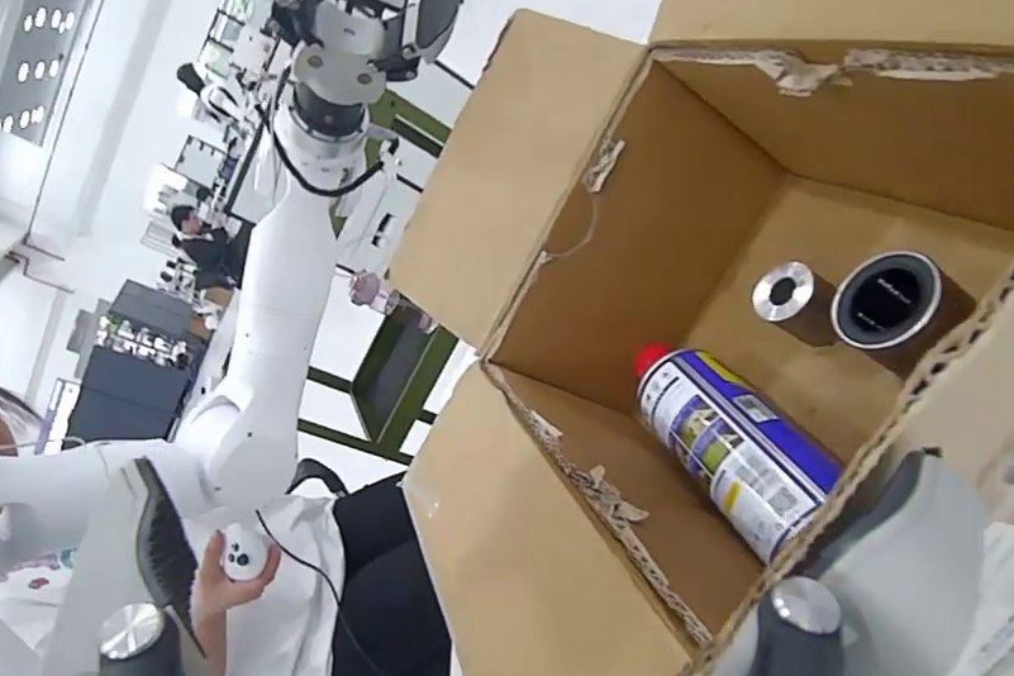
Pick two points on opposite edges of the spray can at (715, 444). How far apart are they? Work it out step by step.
Actual size ~ 6.2 cm
Edge pixels: (691, 473), (760, 395)
Size in the image = sqrt((760 - 691)**2 + (473 - 395)**2) = 104 px
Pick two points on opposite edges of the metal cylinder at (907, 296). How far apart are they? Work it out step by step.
Actual size ~ 5.1 cm
Edge pixels: (856, 348), (937, 266)
Size in the image = sqrt((937 - 856)**2 + (348 - 266)**2) = 115 px
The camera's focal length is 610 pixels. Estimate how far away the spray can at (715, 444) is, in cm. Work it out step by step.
Distance from the camera = focal length * actual size / size in the image = 610 * 6.2 / 104 = 36.4 cm
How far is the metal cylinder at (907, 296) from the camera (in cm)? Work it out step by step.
Distance from the camera = focal length * actual size / size in the image = 610 * 5.1 / 115 = 27.1 cm
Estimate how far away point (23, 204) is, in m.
6.08
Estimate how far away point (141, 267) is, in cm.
596.4
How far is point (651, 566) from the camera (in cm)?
26.8
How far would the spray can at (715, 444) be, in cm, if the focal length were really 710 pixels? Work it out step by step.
Distance from the camera = focal length * actual size / size in the image = 710 * 6.2 / 104 = 42.3 cm
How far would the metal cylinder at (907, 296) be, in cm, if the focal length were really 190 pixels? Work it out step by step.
Distance from the camera = focal length * actual size / size in the image = 190 * 5.1 / 115 = 8.4 cm
